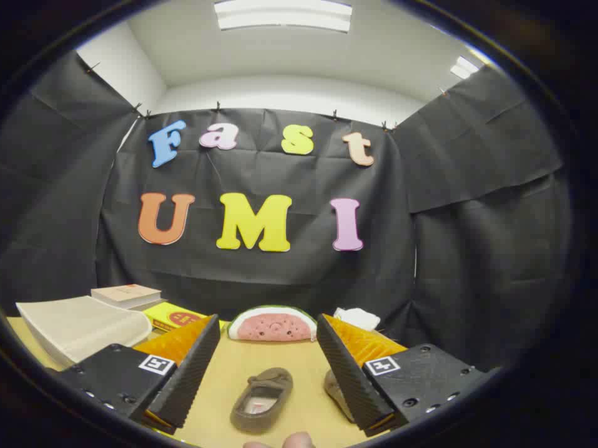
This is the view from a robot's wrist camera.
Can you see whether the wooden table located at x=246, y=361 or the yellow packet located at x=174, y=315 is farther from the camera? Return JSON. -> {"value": "yellow packet"}
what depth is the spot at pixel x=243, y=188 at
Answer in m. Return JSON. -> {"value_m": 0.984}
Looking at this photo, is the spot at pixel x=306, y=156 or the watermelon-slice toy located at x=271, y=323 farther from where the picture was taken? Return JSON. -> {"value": "spot at pixel x=306, y=156"}
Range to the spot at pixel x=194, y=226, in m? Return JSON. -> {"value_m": 0.903}
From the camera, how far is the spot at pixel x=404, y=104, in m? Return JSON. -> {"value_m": 1.397}
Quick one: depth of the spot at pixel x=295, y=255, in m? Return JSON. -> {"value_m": 0.956}
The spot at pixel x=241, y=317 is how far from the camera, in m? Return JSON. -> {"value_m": 0.576}
